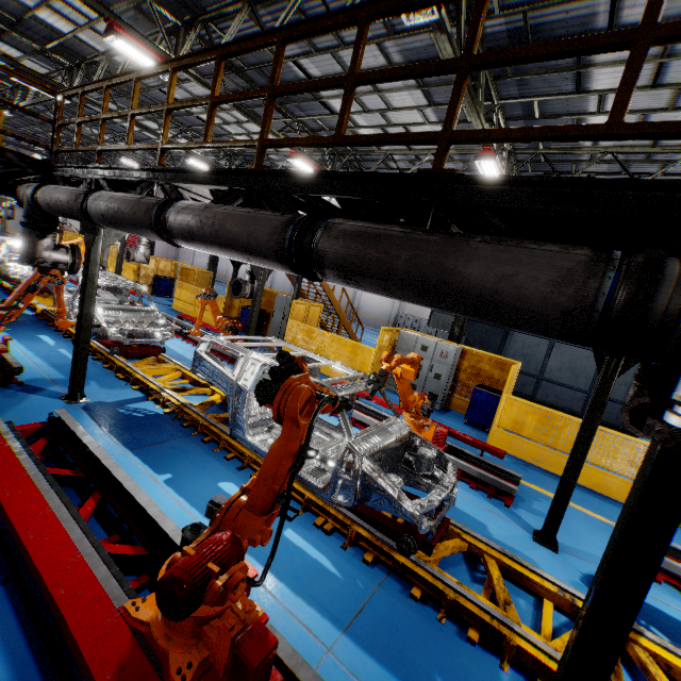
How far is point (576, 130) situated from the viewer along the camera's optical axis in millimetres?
2053

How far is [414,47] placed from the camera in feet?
27.1

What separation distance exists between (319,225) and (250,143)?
1839 mm

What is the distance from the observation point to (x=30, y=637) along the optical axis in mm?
2676

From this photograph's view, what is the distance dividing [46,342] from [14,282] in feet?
23.5

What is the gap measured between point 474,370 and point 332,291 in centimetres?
745

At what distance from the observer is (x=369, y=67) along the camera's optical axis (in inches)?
370

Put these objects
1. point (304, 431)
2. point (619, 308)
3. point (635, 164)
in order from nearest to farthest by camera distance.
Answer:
point (619, 308) < point (304, 431) < point (635, 164)

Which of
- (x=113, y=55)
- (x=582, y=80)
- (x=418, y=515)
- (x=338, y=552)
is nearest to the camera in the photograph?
(x=418, y=515)

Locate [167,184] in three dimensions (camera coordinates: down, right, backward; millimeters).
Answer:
(-2094, -2323, -4574)

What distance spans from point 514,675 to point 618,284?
3946mm

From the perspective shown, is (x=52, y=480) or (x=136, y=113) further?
(x=136, y=113)

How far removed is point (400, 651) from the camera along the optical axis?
10.7 feet

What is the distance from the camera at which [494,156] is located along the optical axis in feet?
31.6

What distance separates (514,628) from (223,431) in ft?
15.8

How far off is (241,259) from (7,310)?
6.83 metres

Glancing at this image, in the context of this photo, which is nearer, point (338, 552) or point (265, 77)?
point (338, 552)

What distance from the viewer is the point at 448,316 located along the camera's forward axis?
60.6ft

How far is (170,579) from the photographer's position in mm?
2121

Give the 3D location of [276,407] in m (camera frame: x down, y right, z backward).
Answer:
(0.50, -0.48, -2.55)

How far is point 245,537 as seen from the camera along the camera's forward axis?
103 inches

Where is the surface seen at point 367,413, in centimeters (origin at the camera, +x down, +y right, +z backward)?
(186, 69, -867)

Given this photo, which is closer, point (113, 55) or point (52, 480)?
point (52, 480)
